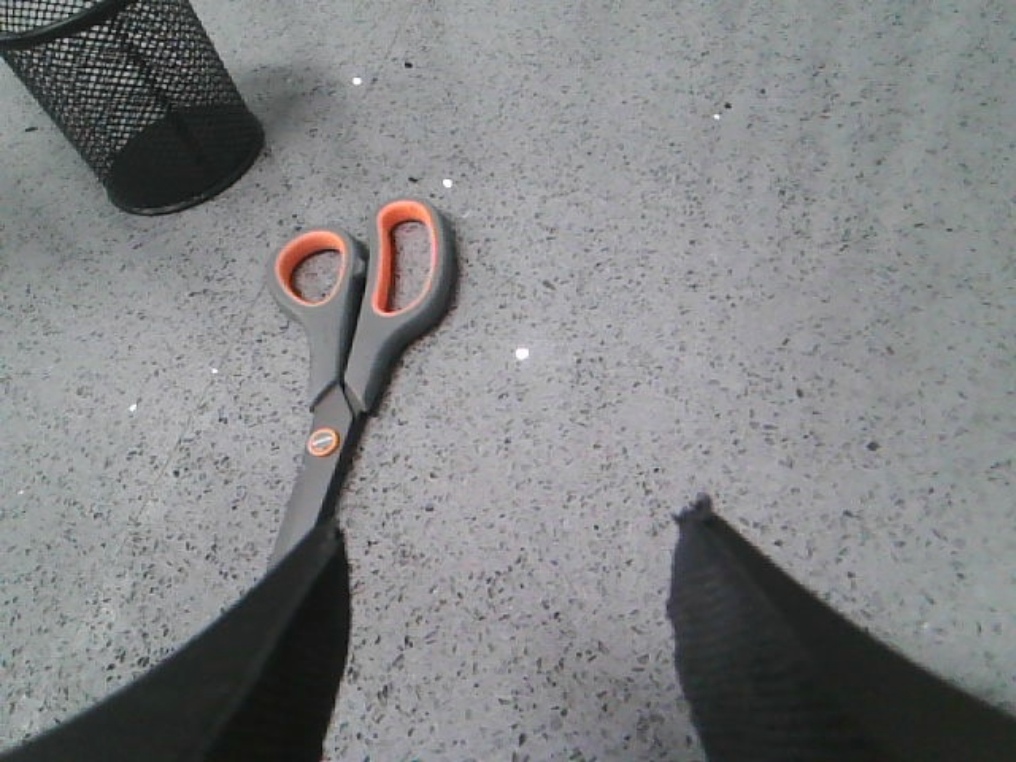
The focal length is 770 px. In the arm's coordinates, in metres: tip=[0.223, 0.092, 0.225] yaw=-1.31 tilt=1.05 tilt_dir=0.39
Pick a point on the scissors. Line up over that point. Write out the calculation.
Scissors: at (357, 337)
Going straight down, the gripper lands at: (619, 748)
Gap right in the picture ≈ -0.080 m
Gap up in the picture ≈ 0.145 m
Picture right, in the arm's axes = (cos(yaw), sin(yaw)) = (cos(-1.31), sin(-1.31)) = (0.258, -0.966)
Picture up, in the arm's axes = (-sin(yaw), cos(yaw)) = (0.966, 0.258)
Move = gap right * picture right + gap up * picture up = -0.080 * (0.258, -0.966) + 0.145 * (0.966, 0.258) = (0.119, 0.115) m
Target = tip + move = (0.223, 0.092) + (0.119, 0.115) = (0.342, 0.207) m
Length of the move = sqrt(0.119^2 + 0.115^2) = 0.165 m
Lined up already (within 0.02 m)? 0.165 >= 0.02, so no
